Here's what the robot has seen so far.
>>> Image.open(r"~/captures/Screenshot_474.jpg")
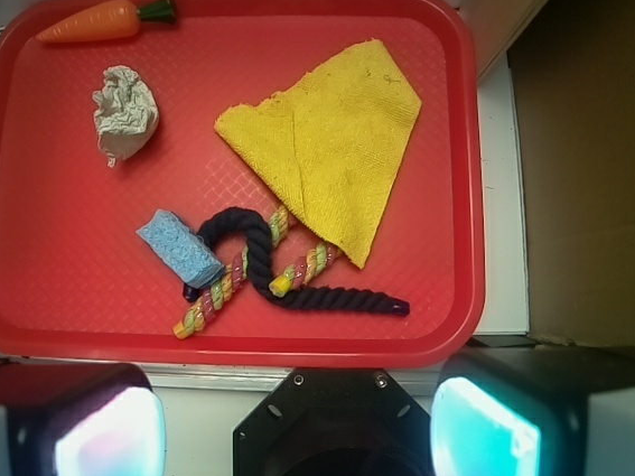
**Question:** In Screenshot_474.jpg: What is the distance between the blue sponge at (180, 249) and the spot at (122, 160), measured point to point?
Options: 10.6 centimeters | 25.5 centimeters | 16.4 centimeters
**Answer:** 10.6 centimeters

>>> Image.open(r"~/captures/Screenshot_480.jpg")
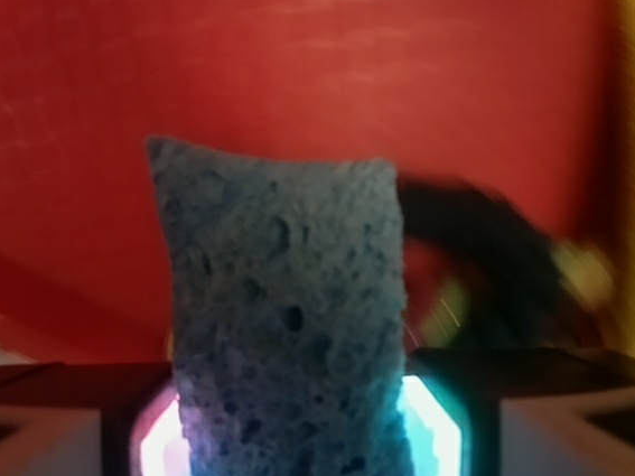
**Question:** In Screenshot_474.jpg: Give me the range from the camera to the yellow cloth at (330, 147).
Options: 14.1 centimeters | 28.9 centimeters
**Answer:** 28.9 centimeters

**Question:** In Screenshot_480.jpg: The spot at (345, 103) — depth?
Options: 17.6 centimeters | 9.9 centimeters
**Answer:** 9.9 centimeters

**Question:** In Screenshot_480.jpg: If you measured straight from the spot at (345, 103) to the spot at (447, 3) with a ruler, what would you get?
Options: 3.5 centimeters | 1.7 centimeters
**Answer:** 3.5 centimeters

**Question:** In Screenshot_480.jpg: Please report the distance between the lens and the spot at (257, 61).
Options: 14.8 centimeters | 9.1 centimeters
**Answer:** 9.1 centimeters

